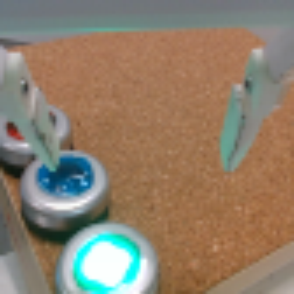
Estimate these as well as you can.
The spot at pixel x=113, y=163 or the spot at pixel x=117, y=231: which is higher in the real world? the spot at pixel x=117, y=231
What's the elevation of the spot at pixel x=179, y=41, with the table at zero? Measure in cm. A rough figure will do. 0 centimeters
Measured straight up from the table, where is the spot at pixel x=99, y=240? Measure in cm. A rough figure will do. 4 centimeters
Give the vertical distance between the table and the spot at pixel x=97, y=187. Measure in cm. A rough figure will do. 4 centimeters
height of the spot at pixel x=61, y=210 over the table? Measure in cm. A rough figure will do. 4 centimeters
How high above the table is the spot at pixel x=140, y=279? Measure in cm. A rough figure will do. 4 centimeters
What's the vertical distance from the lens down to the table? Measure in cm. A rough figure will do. 26 centimeters
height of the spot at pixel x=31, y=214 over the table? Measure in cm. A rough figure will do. 3 centimeters
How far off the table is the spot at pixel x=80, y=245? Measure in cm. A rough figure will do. 4 centimeters
